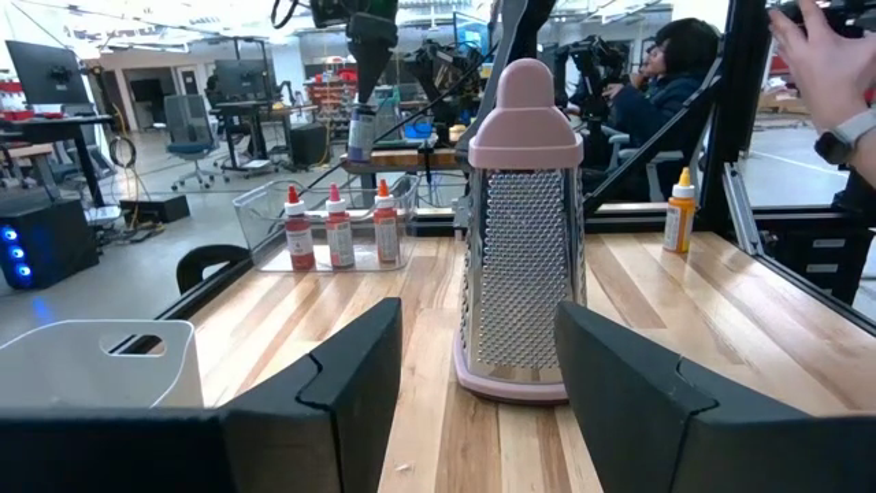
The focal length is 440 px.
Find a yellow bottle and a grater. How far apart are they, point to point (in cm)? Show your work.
Yellow bottle: at (682, 203), depth ≈ 62.6 cm
Grater: at (524, 258), depth ≈ 32.5 cm
Offset in the image plane ≈ 29.0 cm
Depth offset = 62.6 - 32.5 = 30.1 cm
Distance = sqrt(offset in the image plane^2 + depth offset^2) = sqrt(29.0^2 + 30.1^2) = 41.8 cm
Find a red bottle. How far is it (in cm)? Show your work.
Pixel: (299, 237)
Edges: (292, 186), (304, 269)
Apparent size = sqrt((304 - 292)^2 + (269 - 186)^2) = 84 px
Actual size ≈ 12.1 cm
Distance from the camera = focal length * actual size / apparent size = 440 * 12.1 / 84 = 63.4 cm
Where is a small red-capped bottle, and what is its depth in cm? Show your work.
Pixel: (338, 228)
Edges: (332, 184), (344, 268)
Apparent size = sqrt((344 - 332)^2 + (268 - 184)^2) = 85 px
Actual size ≈ 12.3 cm
Distance from the camera = focal length * actual size / apparent size = 440 * 12.3 / 85 = 63.7 cm
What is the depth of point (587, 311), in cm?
9.7
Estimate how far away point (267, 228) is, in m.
0.661
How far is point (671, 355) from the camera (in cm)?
7.5
